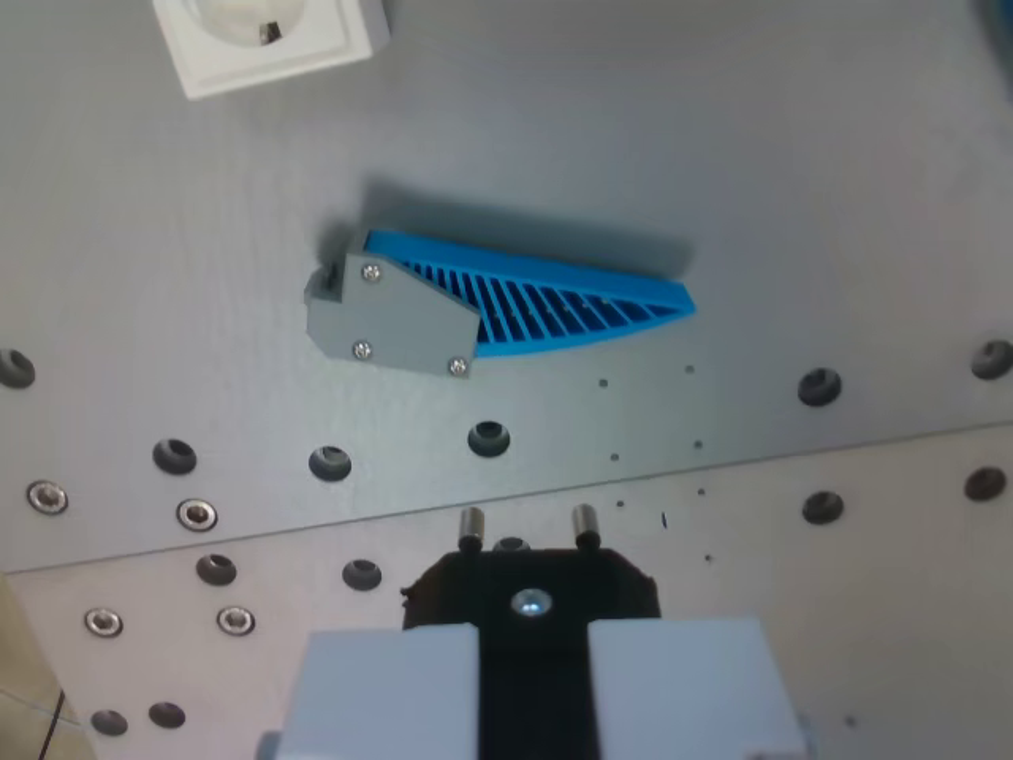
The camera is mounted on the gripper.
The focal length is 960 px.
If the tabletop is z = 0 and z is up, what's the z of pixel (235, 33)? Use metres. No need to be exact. ~0.04 m
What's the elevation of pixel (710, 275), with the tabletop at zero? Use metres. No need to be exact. ~0.00 m
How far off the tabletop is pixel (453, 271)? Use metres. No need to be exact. ~0.03 m
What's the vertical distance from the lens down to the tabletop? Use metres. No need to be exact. ~0.36 m
